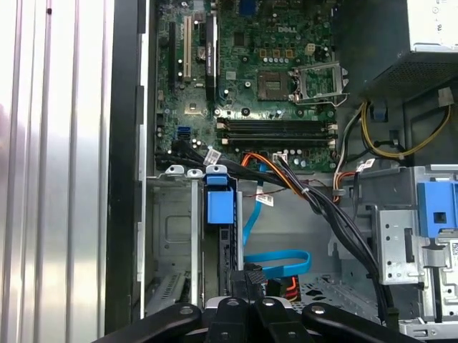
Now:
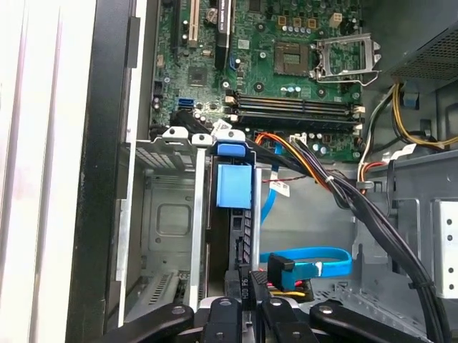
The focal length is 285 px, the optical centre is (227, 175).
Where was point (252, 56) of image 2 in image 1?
[238, 85]
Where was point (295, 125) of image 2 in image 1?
[277, 144]
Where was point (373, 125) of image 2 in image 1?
[346, 139]
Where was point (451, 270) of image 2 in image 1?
[389, 263]
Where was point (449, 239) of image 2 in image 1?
[387, 239]
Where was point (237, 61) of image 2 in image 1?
[226, 91]
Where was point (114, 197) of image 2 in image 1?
[132, 221]
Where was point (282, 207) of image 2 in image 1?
[269, 213]
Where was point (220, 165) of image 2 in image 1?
[209, 192]
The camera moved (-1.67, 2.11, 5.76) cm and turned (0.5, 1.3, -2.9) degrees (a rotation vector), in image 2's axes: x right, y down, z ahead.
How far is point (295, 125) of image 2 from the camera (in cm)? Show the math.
In image 1: (277, 144)
Lens distortion: small
Without the rotation = (277, 144) rotated by (-0.5, -1.3, 2.9) degrees = (272, 149)
Parallax in y = 149 − 125 = 24 px
Pixels from centre = 149 − 175 = -26 px
Depth = (focal length × move down − pixels from centre × move ahead) ÷ parallax = (285 × 2.11 − (-26) × 5.76) ÷ 24 = (601.35 − (-149.76)) ÷ 24 = 751.11 ÷ 24 = 31.3 cm
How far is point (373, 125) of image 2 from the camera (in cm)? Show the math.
In image 1: (346, 139)
Lens distortion: small
Without the rotation = (346, 139) rotated by (-0.5, -1.3, 2.9) degrees = (340, 148)
Parallax in x = 340 − 373 = -33 px
Pixels from centre = 340 − 227 = 113 px
Depth = (focal length × move right − pixels from centre × move ahead) ÷ parallax = (285 × (-1.67) − 113 × 5.76) ÷ (-33) = (-475.95 − 650.88) ÷ (-33) = -1126.83 ÷ (-33) = 34.1 cm
